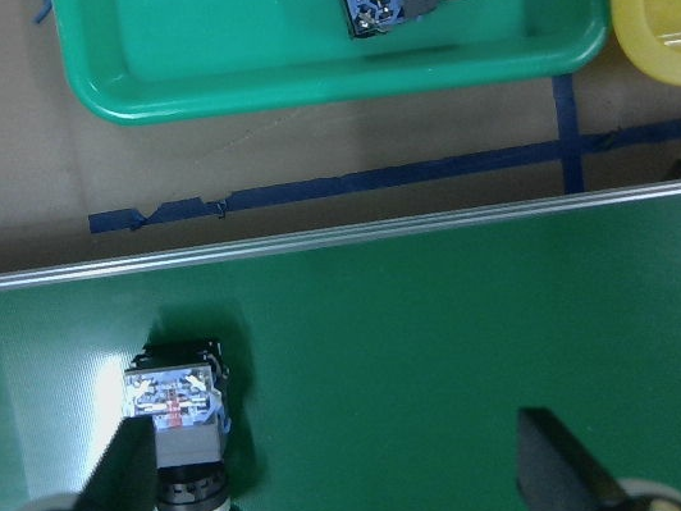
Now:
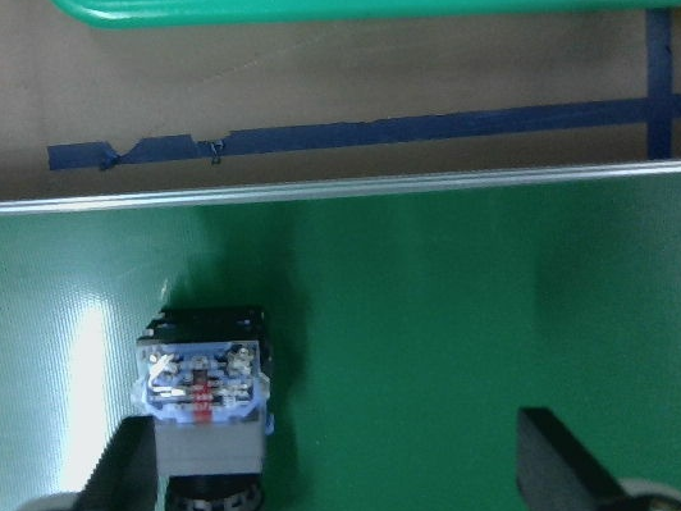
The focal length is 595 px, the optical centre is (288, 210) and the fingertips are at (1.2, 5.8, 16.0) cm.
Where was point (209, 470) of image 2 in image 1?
[183, 461]
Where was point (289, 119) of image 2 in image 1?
[278, 179]
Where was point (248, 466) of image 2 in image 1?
[211, 457]
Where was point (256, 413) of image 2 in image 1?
[213, 417]
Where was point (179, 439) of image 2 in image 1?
[160, 440]
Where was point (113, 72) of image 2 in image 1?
[136, 154]
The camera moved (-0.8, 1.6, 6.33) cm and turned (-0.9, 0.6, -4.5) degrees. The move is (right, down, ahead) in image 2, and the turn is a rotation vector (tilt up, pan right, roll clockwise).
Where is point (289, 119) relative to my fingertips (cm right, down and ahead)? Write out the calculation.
Match in image 1: (278, 179)
Lens distortion: small
Without the rotation = (278, 179) rotated by (0.9, -0.6, 4.5) degrees = (275, 169)
Shift in y = 169 - 119 = 50 px
Pixels from centre = 169 - 210 = -41 px
Depth = (focal length · move down - pixels from centre · move ahead) / shift = (595 · 1.6 - (-41) · 6.33) / 50 = (952 - (-259.53)) / 50 = 1211.53 / 50 = 24.2 cm
Right of the camera = (x - centre x) · depth / focal length = (289 - 288) · 24.2 / 595 = 0.0 cm
Down from the camera = (y - centre y) · depth / focal length = (119 - 210) · 24.2 / 595 = -3.7 cm
Offset = (right, down, depth) - fingertips = (0.0, -3.7, 24.2) - (1.2, 5.8, 16.0) = (-1.2, -9.5, 8.2) cm
Between the fingers? no
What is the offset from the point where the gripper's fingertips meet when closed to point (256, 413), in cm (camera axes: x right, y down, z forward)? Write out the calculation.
Match in image 1: (213, 417)
Lens distortion: too large to triangulate
Depth ≈ 16.3 cm
Right of the camera = (x - centre x) · depth / focal length = (256 - 288) · 16.3 / 595 = -0.9 cm
Down from the camera = (y - centre y) · depth / focal length = (413 - 210) · 16.3 / 595 = 5.6 cm
Offset = (right, down, depth) - fingertips = (-0.9, 5.6, 16.3) - (1.2, 5.8, 16.0) = (-2.1, -0.2, 0.3) cm
Between the fingers? maybe
